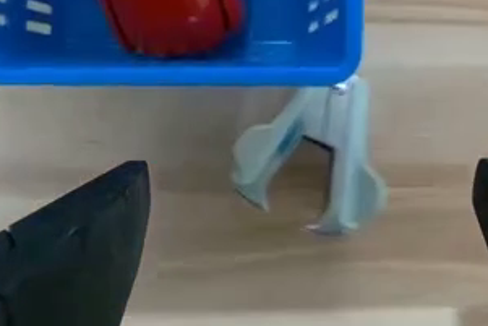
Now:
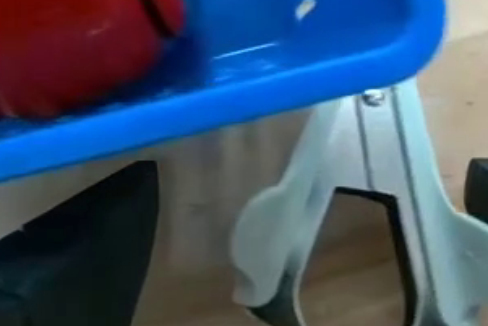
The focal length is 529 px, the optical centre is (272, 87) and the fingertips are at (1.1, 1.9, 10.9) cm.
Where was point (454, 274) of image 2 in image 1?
[353, 197]
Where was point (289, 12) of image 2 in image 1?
[303, 26]
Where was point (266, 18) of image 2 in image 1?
[291, 26]
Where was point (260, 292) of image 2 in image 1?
[245, 177]
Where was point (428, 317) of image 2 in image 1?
[334, 215]
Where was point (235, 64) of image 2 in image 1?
[264, 51]
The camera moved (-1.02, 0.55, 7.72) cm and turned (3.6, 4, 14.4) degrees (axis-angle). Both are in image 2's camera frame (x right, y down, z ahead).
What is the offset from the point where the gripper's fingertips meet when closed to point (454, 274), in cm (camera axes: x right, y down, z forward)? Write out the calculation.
Same point in image 1: (353, 197)
Lens distortion: small
With the camera's turn undone = (353, 197) rotated by (-3.6, -4, -14.4) degrees = (346, 211)
Parallax in x = 346 − 454 = -108 px
Pixels from centre = 346 − 272 = 74 px
Depth = (focal length × move right − pixels from centre × move ahead) / parallax = (529 × (-1.02) − 74 × 7.72) / (-108) = (-539.58 − 571.28) / (-108) = -1110.86 / (-108) = 10.3 cm
Right of the camera = (x − centre x) × depth / focal length = (454 − 272) × 10.3 / 529 = 3.5 cm
Down from the camera = (y − centre y) × depth / focal length = (274 − 87) × 10.3 / 529 = 3.6 cm
Offset = (right, down, depth) − fingertips = (3.5, 3.6, 10.3) − (1.1, 1.9, 10.9) = (2.4, 1.7, -0.6) cm
Would closing now pinch that exact spot? maybe
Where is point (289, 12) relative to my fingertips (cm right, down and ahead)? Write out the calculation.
Same point in image 1: (303, 26)
Lens distortion: small
With the camera's turn undone = (303, 26) rotated by (-3.6, -4, -14.4) degrees = (254, 58)
Parallax in y = 58 − 12 = 46 px
Pixels from centre = 58 − 87 = -29 px
Depth = (focal length × move down − pixels from centre × move ahead) / parallax = (529 × 0.55 − (-29) × 7.72) / 46 = (290.95 − (-223.88)) / 46 = 514.83 / 46 = 11.2 cm
Right of the camera = (x − centre x) × depth / focal length = (289 − 272) × 11.2 / 529 = 0.4 cm
Down from the camera = (y − centre y) × depth / focal length = (12 − 87) × 11.2 / 529 = -1.6 cm
Offset = (right, down, depth) − fingertips = (0.4, -1.6, 11.2) − (1.1, 1.9, 10.9) = (-0.7, -3.5, 0.3) cm
Would closing now pinch that exact spot? no
